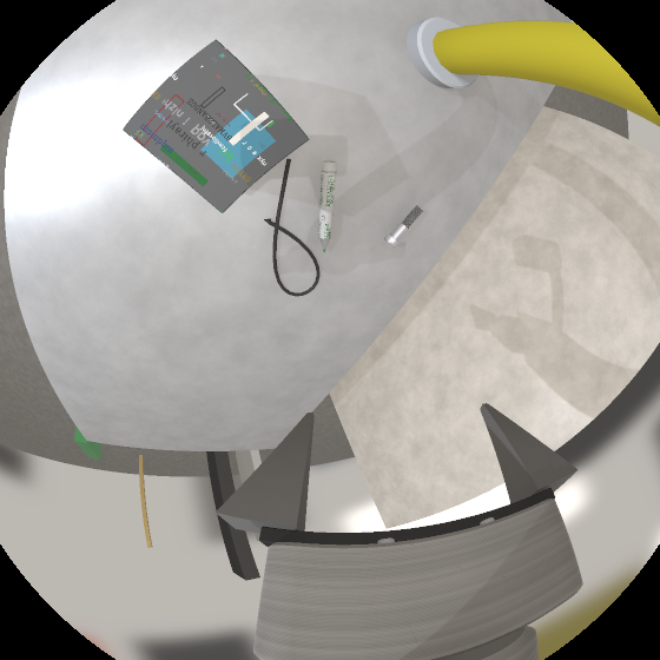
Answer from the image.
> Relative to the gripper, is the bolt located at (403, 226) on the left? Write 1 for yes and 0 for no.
0
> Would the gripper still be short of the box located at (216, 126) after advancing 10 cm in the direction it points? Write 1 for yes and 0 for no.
0
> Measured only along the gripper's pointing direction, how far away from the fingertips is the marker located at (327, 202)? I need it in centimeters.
17.1 cm
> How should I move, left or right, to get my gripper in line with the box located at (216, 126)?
left
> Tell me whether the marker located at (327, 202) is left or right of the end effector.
left
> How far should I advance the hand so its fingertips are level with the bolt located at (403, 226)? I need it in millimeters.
215 mm
